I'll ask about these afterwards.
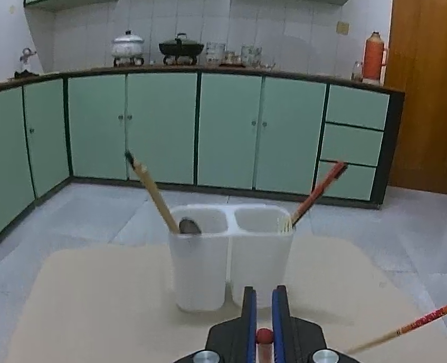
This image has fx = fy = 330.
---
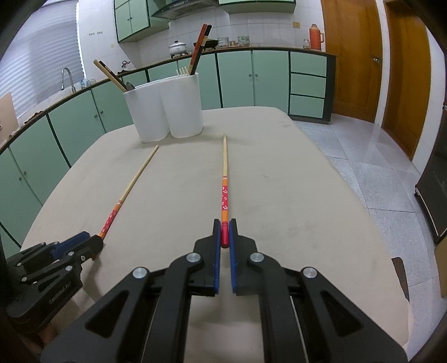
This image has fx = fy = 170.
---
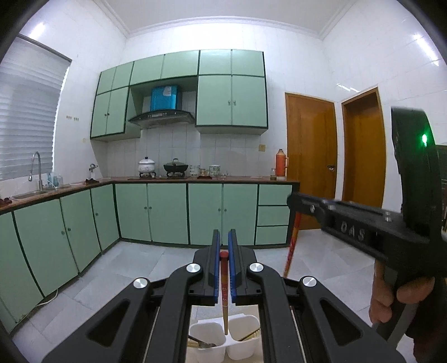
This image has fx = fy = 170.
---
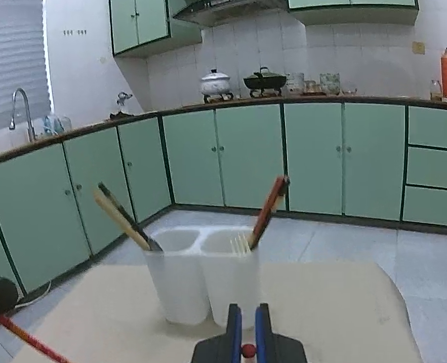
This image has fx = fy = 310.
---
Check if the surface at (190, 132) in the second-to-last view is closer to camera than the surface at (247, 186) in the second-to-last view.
no
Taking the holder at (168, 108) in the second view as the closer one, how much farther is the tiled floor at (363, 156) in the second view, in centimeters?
approximately 79 cm
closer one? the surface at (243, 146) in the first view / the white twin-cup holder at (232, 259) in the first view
the white twin-cup holder at (232, 259) in the first view
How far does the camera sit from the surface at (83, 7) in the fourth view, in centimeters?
approximately 214 cm
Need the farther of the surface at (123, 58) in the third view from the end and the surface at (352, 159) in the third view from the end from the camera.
the surface at (123, 58) in the third view from the end
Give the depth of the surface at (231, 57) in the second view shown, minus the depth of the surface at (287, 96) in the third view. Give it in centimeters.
-70 cm
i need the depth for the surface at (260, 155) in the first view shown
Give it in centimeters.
approximately 192 cm
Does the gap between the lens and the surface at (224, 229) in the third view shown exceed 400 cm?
no
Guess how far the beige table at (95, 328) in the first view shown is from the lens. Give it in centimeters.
approximately 36 cm
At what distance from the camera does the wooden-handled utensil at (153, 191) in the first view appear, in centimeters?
approximately 31 cm
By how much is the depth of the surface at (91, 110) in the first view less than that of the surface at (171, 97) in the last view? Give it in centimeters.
86 cm
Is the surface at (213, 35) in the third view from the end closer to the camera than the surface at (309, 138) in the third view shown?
yes
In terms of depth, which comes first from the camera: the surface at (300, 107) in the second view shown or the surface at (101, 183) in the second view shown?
the surface at (101, 183) in the second view shown
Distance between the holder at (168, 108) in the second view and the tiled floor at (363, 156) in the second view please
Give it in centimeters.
approximately 150 cm
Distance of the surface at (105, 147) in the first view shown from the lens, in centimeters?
approximately 206 cm
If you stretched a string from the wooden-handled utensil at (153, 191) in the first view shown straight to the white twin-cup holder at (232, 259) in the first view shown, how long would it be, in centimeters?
approximately 14 cm
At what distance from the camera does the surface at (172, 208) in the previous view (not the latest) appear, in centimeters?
approximately 179 cm
